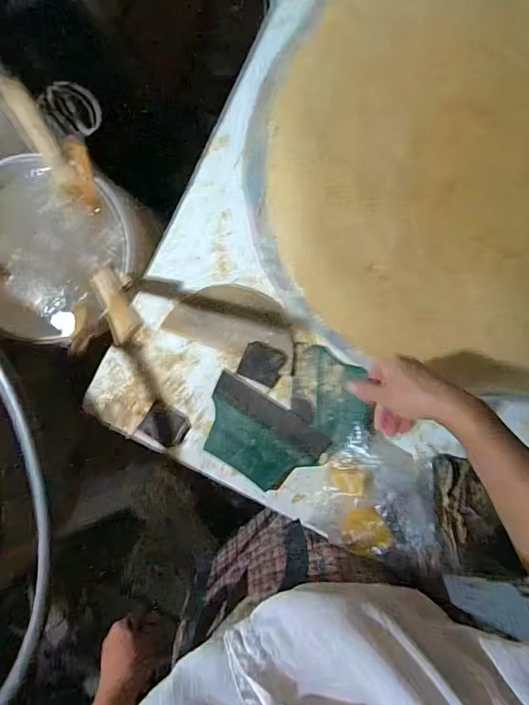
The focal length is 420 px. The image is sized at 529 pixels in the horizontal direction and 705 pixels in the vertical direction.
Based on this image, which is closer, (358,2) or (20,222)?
(358,2)

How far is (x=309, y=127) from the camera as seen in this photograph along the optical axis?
0.578 metres

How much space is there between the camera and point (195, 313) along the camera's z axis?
2.149 ft

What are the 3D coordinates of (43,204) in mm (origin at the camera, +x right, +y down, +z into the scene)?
(-353, -237, 672)

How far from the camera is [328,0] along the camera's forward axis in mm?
593

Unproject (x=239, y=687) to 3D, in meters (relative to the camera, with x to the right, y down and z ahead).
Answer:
(-0.017, 0.223, 0.280)

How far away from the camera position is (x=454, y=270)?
1.972 feet

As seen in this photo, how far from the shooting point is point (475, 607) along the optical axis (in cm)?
65.0

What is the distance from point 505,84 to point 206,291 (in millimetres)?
501

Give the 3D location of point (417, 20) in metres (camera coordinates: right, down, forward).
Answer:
(0.211, -0.459, 0.581)

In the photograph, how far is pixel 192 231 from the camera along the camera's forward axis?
2.124 ft

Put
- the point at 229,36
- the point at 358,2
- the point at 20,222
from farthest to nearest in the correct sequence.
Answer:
1. the point at 229,36
2. the point at 20,222
3. the point at 358,2

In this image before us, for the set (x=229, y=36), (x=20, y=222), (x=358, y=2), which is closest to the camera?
(x=358, y=2)

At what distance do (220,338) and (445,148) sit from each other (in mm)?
420

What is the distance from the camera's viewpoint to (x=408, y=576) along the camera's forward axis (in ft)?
1.993

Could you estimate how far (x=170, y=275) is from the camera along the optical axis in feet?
2.124

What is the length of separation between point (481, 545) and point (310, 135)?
658 mm

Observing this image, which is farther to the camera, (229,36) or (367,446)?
(229,36)

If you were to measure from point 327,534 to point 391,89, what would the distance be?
2.122ft

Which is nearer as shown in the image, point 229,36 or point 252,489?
point 252,489

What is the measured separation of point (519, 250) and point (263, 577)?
0.610 m

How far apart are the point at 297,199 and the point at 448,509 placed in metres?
0.506

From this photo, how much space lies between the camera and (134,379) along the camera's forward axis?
2.183ft
